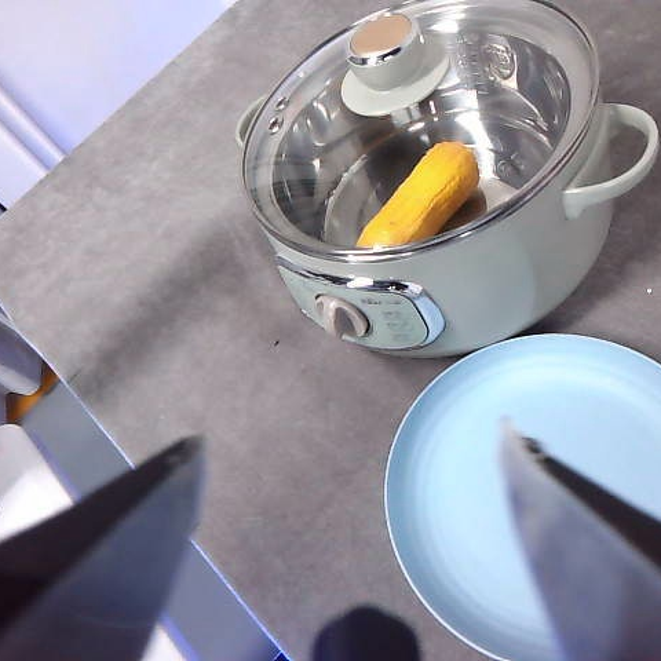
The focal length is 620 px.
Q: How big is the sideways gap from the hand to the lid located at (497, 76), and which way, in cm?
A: Right 10.6 centimetres
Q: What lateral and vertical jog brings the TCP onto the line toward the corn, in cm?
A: Right 6.4 centimetres; up 1.3 centimetres
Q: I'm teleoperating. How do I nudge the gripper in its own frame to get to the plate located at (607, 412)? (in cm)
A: Right 15.9 centimetres; down 11.9 centimetres; forward 23.1 centimetres
